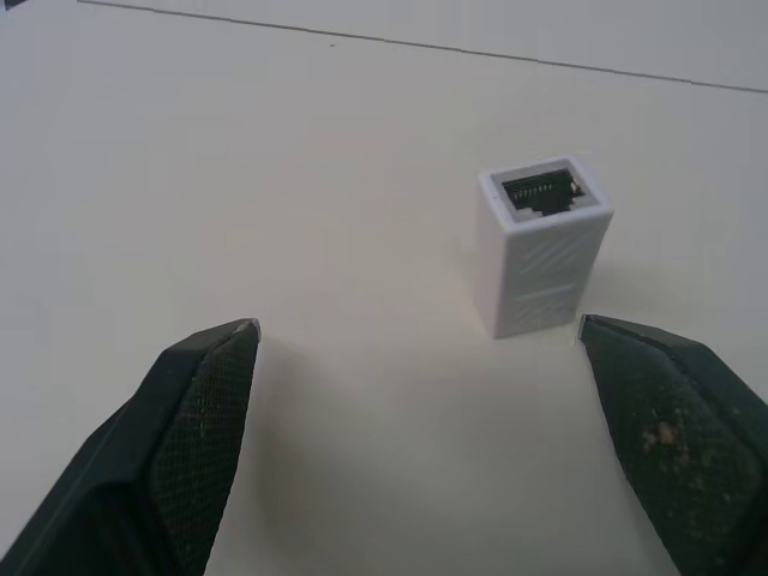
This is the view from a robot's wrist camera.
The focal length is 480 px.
What's the depth to the tiny white boxy plastic coupler?
A: 127 millimeters B: 58 millimeters C: 86 millimeters
Answer: C: 86 millimeters
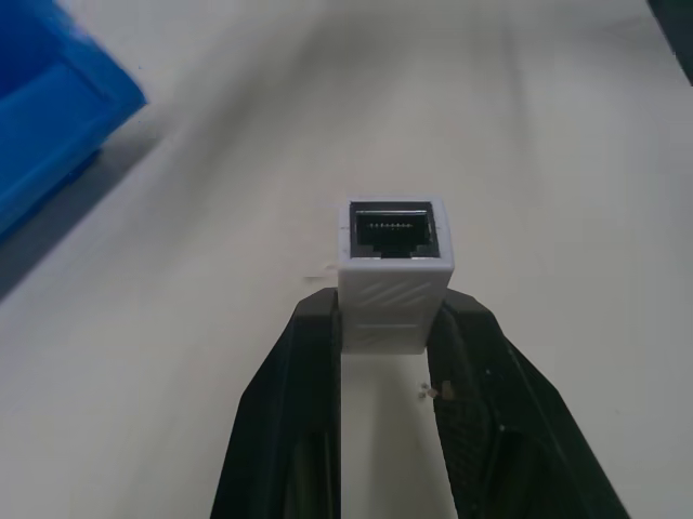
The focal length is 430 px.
What's the depth to the coupler?
A: 206 millimeters B: 77 millimeters C: 126 millimeters D: 47 millimeters
Answer: B: 77 millimeters
